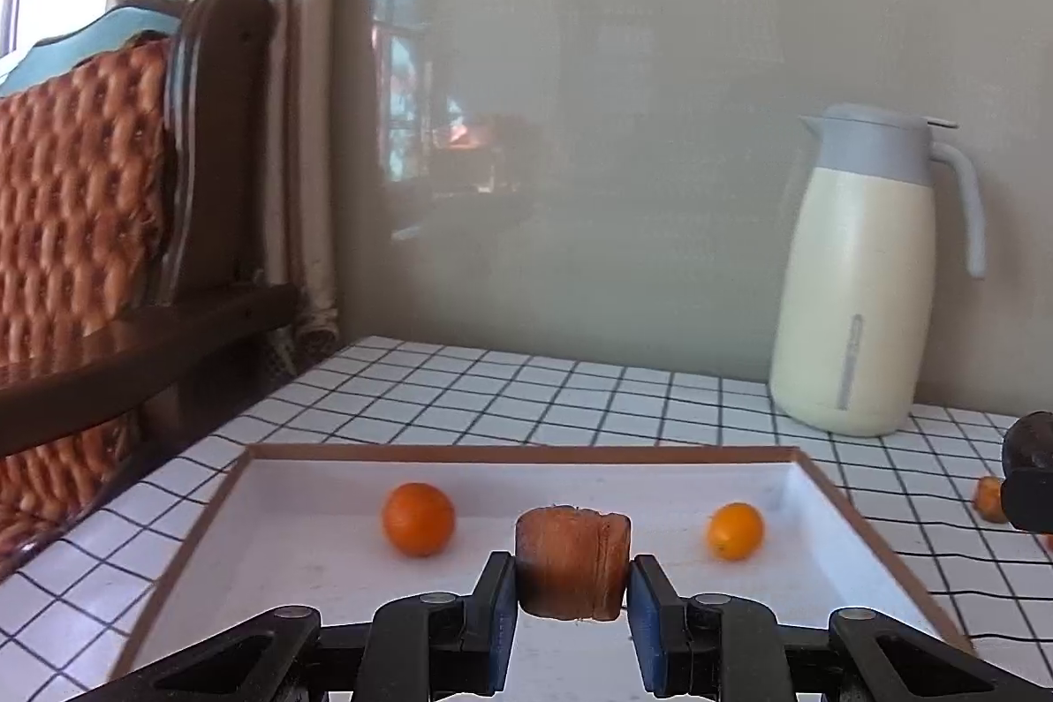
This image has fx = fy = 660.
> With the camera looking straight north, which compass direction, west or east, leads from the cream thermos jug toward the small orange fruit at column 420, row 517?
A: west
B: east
A
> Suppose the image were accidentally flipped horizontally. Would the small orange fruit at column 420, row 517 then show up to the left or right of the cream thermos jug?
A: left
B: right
B
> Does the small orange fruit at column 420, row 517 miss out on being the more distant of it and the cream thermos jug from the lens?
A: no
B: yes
B
